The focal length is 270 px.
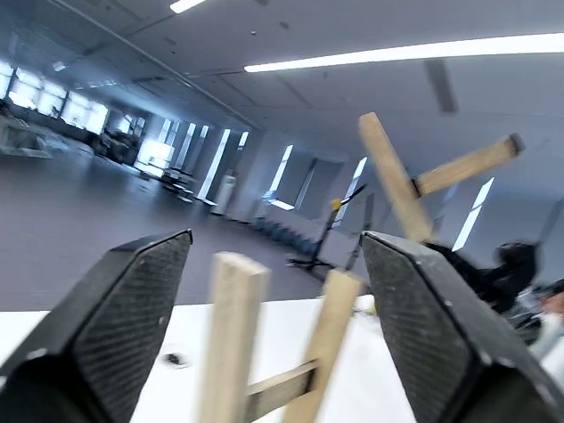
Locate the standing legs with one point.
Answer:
(233, 335)

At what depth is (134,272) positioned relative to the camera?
0.215 ft

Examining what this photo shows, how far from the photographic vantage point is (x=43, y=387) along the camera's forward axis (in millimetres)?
44

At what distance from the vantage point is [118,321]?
0.195 feet

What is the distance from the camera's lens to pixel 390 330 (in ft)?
0.246

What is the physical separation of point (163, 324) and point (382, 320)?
0.218ft

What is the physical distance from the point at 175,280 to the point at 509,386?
87 mm

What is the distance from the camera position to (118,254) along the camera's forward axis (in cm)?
6.9

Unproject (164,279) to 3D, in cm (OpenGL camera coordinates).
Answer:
(-3.6, -2.1, -8.1)

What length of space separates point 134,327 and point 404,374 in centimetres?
6.8

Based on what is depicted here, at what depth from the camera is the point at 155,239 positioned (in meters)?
0.079

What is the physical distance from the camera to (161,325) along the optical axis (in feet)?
0.258

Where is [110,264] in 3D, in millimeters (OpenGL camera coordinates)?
(-42, -13, -66)

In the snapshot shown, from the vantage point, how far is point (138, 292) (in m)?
0.067

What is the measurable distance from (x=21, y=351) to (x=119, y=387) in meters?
0.022
